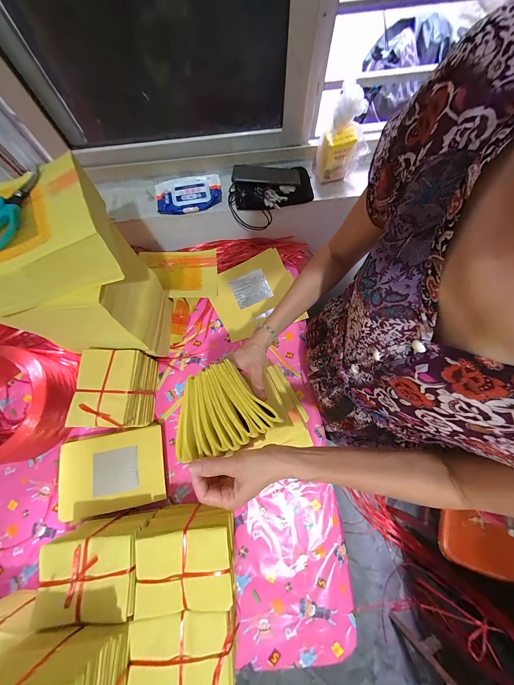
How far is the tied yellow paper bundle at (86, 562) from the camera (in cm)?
47.6
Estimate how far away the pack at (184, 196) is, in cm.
63.0
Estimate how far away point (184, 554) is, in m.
0.412
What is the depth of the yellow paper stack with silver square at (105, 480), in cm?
57.1
